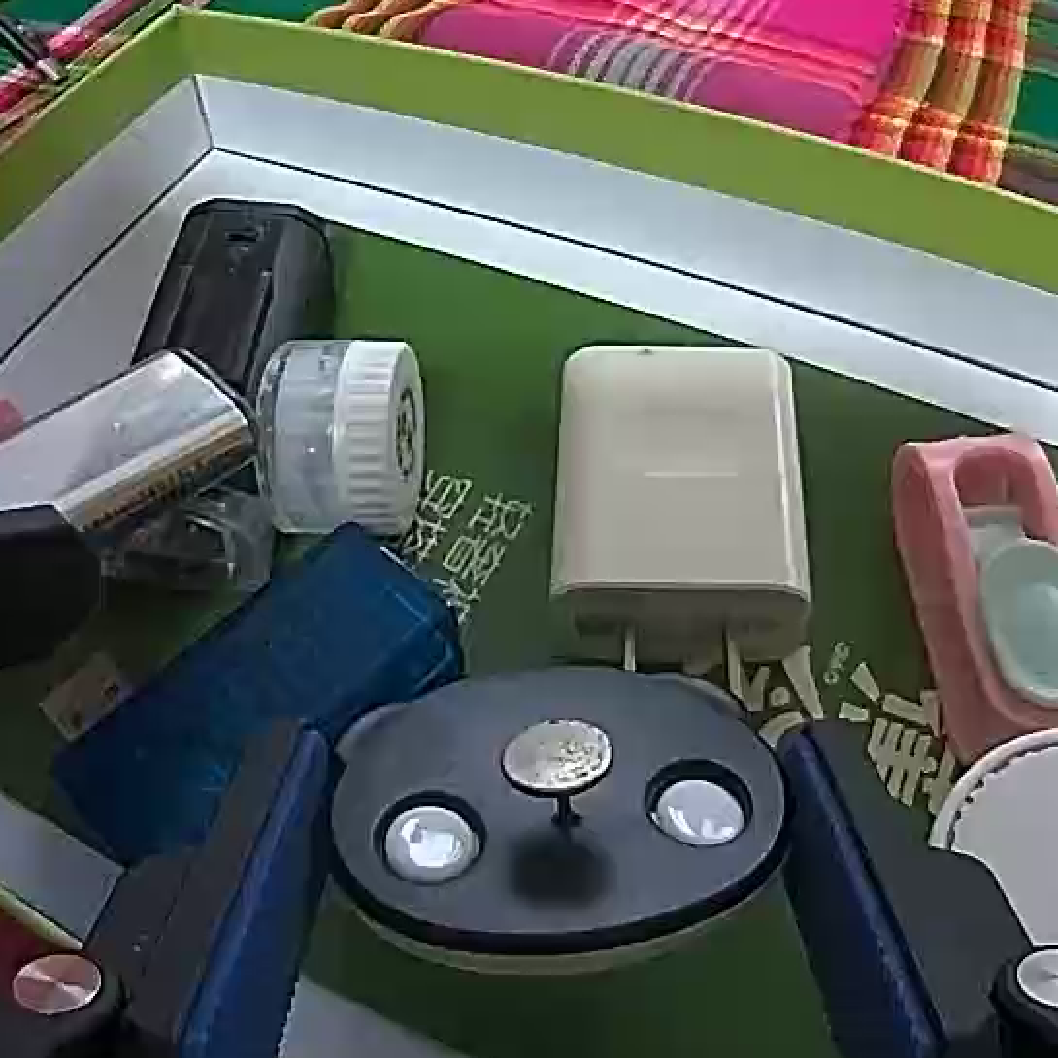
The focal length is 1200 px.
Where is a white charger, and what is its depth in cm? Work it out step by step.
Position in the image: (674, 511)
Edges: (558, 503), (802, 503)
Size in pixels = 802 − 558 = 244 px
Physical size ≈ 3.1 cm
Distance from the camera = focal length × physical size ÷ size in pixels = 1200 × 3.1 ÷ 244 = 15.2 cm
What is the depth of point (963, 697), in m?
0.140
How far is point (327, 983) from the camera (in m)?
0.130
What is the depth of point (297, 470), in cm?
15.5
